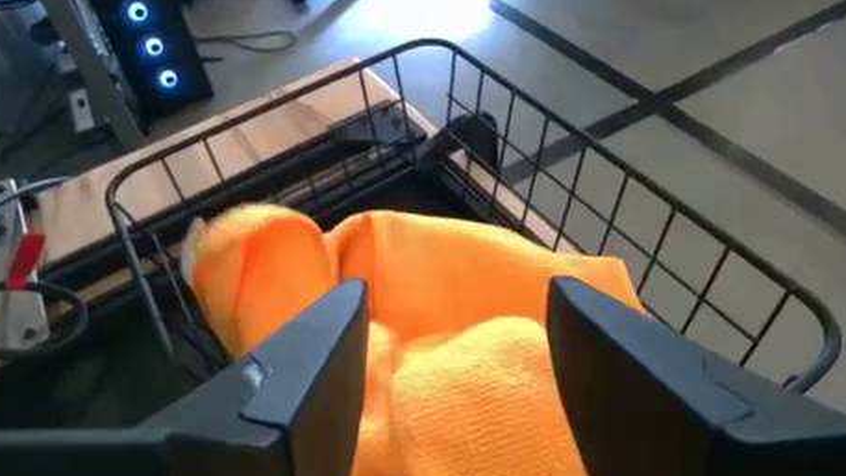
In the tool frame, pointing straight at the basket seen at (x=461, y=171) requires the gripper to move down.
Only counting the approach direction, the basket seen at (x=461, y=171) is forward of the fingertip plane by 34.1 centimeters.
